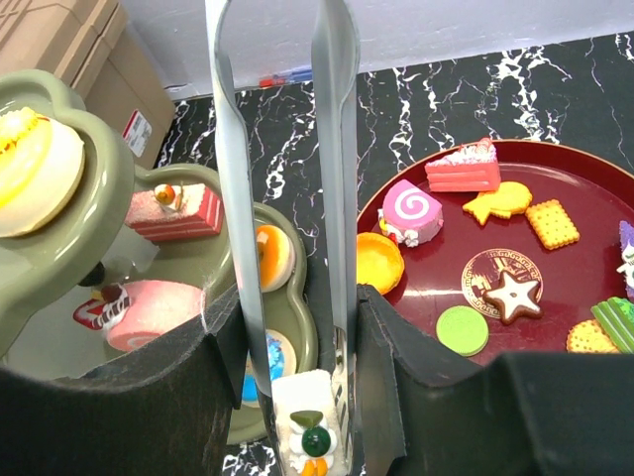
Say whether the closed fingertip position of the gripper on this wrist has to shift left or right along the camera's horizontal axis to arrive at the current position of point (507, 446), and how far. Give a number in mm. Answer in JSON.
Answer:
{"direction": "right", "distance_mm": 21}

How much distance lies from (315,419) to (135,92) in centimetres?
50.9

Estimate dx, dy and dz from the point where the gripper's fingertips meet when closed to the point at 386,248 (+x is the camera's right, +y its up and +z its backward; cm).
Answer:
(7.3, 0.9, -26.6)

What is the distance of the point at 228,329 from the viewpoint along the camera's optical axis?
4.11 inches

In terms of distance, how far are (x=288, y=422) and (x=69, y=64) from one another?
17.16 inches

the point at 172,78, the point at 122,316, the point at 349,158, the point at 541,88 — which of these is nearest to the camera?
the point at 349,158

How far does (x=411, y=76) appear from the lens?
56.3cm

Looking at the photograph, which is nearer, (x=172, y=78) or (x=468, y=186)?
(x=468, y=186)

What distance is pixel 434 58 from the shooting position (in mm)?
564

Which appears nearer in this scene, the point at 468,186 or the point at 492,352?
the point at 492,352

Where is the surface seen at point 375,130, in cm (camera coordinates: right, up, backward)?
(7.4, 13.4, -53.5)

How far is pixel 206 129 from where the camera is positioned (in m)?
0.63

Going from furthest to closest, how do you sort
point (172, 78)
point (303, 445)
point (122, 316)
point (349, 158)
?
point (172, 78)
point (122, 316)
point (303, 445)
point (349, 158)

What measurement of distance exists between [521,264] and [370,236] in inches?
5.61

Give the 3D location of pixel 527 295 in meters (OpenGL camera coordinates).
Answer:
(0.184, -0.050, -0.371)

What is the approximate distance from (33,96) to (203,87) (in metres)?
0.43

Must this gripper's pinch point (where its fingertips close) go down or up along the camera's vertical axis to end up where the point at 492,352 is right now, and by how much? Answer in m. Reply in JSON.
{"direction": "down", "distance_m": 0.080}

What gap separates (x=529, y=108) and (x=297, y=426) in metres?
0.44

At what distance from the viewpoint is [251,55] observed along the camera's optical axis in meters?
0.63

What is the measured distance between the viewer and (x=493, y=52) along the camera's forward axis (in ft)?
1.78

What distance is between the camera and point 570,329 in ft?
1.17

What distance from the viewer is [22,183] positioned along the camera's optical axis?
20.9 centimetres

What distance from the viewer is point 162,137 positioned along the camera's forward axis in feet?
2.05

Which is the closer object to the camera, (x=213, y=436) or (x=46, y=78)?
(x=213, y=436)

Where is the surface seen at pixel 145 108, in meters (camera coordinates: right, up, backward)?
(-0.233, 0.175, -0.586)

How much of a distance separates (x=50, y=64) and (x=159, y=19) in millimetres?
211

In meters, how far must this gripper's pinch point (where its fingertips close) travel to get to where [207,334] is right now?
0.06
